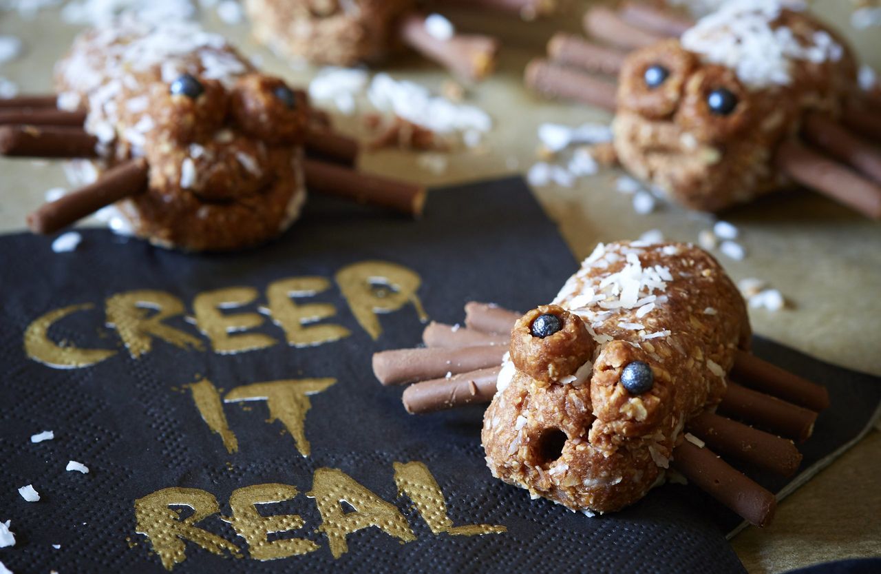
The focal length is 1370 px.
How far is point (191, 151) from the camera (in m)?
0.246
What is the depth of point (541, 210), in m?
0.276
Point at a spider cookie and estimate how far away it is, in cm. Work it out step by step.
Pixel: (617, 382)
Opposite edges: (374, 362), (824, 404)
Apparent span = √((824 - 374)² + (404 - 362)²) = 452 px
True span ≈ 6.9 cm
Distance = focal length · true span / apparent span = 1370 · 6.9 / 452 = 20.9 cm
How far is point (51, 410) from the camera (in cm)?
22.5
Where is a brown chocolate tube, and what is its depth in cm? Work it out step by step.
Pixel: (433, 362)
Opposite edges: (374, 369), (506, 350)
Apparent span = √((506 - 374)² + (369 - 350)²) = 133 px
True span ≈ 2.2 cm
Distance = focal length · true span / apparent span = 1370 · 2.2 / 133 = 22.7 cm
